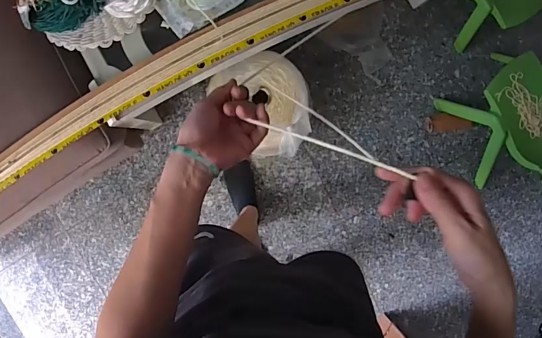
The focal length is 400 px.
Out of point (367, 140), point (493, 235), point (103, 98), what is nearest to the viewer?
point (493, 235)

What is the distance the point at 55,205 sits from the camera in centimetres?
112.7

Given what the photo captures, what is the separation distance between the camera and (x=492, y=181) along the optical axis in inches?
50.18

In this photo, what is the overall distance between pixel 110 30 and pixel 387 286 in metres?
1.094

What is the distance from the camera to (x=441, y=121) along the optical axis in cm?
123.4

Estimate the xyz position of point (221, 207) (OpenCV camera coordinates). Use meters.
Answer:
(-0.149, 0.114, 1.188)

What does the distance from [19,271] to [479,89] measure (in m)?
1.676

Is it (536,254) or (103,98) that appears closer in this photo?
(103,98)

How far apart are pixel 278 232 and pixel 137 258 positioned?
2.885ft

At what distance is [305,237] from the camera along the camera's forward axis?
3.996 feet

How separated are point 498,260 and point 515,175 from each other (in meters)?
1.221

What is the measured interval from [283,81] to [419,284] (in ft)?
2.619

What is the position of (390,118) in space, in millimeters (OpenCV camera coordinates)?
(376, -166, 1223)

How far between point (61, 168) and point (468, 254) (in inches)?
29.84

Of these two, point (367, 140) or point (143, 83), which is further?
point (367, 140)

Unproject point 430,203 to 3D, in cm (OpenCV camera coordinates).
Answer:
(12.1, 2.2, 28.6)

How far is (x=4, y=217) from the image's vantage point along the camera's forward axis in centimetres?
75.0

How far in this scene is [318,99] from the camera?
1.193 m

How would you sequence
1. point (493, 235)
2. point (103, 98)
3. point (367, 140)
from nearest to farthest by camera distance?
point (493, 235), point (103, 98), point (367, 140)

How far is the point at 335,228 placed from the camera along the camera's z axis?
123.3cm

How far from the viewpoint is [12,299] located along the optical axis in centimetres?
110.9

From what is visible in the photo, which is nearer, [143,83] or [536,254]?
[143,83]

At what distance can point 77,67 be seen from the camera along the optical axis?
0.721 meters
